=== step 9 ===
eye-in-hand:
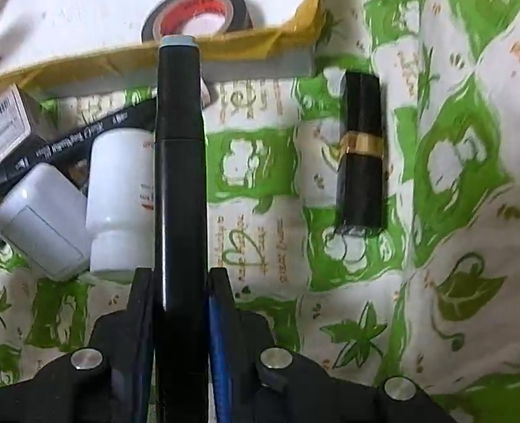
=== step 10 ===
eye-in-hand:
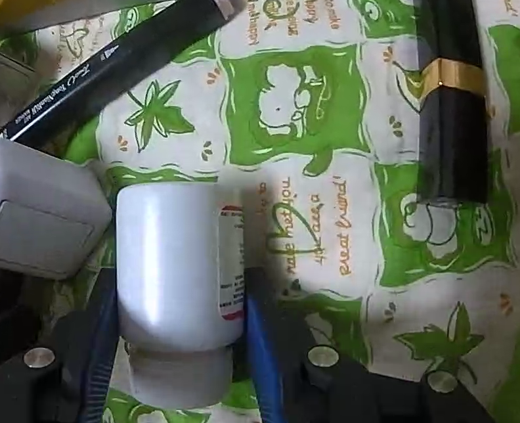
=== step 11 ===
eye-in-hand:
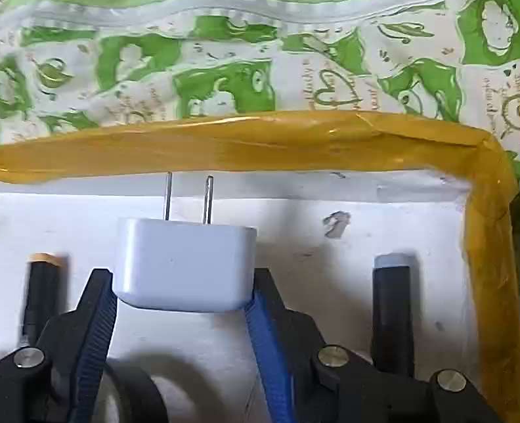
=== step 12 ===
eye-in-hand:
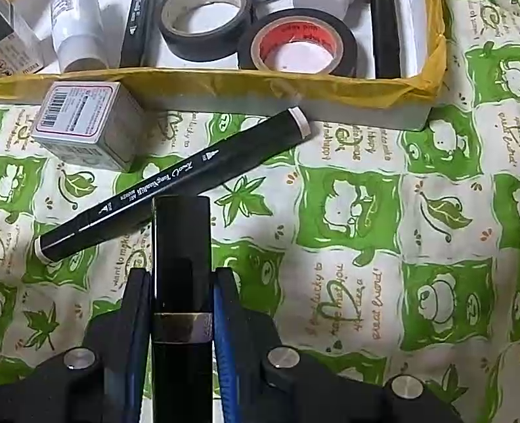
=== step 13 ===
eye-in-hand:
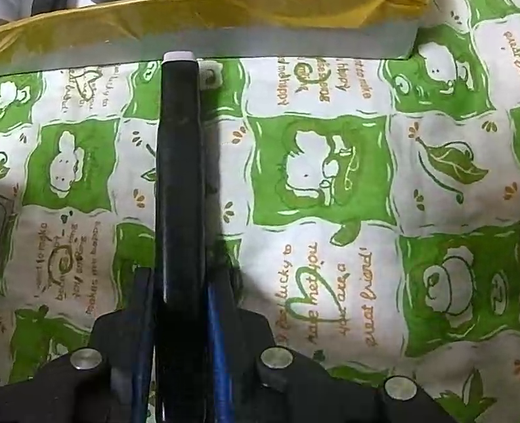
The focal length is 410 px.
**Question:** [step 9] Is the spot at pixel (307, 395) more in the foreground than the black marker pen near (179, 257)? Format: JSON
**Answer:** {"result": true}

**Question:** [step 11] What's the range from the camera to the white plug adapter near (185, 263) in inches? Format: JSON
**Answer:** {"result_in": 4.1}

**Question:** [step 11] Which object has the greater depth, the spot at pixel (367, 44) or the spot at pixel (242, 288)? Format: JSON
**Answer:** {"result": "spot at pixel (367, 44)"}

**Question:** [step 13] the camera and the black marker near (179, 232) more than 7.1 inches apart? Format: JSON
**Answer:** {"result": false}

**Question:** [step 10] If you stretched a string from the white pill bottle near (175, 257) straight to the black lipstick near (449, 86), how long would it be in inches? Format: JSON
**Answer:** {"result_in": 3.5}

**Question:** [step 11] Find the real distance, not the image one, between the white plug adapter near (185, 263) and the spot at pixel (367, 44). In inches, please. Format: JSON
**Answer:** {"result_in": 5.4}

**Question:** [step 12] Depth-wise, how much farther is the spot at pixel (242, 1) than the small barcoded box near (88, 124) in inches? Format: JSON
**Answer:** {"result_in": 1.4}

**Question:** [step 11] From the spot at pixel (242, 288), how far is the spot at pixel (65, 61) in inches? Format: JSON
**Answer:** {"result_in": 6.2}

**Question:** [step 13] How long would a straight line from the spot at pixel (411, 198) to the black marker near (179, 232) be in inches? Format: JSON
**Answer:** {"result_in": 2.8}

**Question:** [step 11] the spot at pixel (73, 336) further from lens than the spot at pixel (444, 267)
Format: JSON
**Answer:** {"result": false}

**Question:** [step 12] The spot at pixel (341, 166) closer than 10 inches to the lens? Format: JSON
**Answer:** {"result": true}

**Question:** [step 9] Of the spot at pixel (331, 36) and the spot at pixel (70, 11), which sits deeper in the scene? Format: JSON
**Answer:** {"result": "spot at pixel (70, 11)"}

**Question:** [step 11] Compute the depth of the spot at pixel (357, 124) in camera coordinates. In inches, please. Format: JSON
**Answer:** {"result_in": 4.6}

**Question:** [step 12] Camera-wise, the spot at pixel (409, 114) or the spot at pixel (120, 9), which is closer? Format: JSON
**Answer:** {"result": "spot at pixel (409, 114)"}

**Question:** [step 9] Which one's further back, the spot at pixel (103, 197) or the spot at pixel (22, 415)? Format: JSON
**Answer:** {"result": "spot at pixel (103, 197)"}

